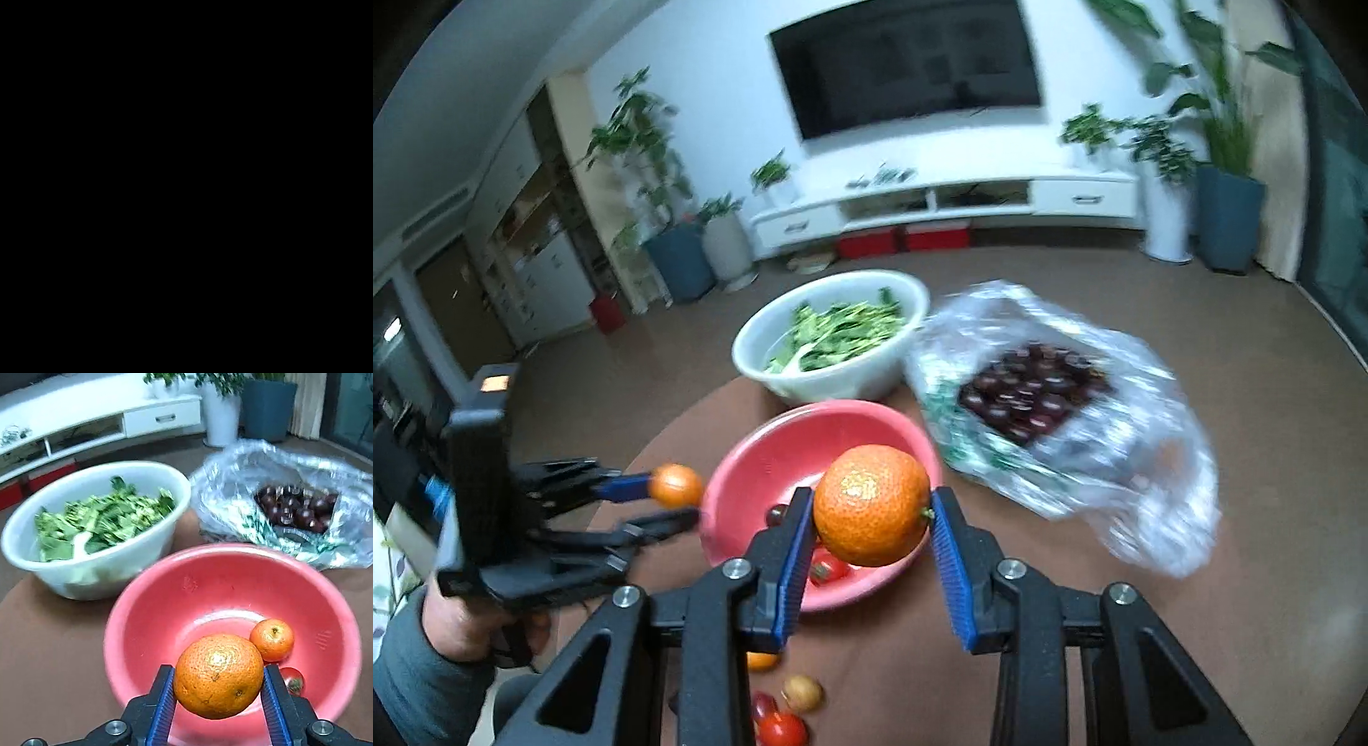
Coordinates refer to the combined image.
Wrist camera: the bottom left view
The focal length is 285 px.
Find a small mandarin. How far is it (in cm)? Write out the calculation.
Pixel: (272, 640)
Edges: (261, 621), (286, 657)
Size in pixels = sqrt((286 - 261)**2 + (657 - 621)**2) = 44 px
True size ~ 4.0 cm
Distance from the camera = focal length * true size / size in pixels = 285 * 4.0 / 44 = 25.9 cm
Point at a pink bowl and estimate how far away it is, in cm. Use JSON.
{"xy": [144, 601], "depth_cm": 24.0}
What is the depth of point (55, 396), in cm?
128.9
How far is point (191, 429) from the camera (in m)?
2.007
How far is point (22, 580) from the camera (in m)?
0.334
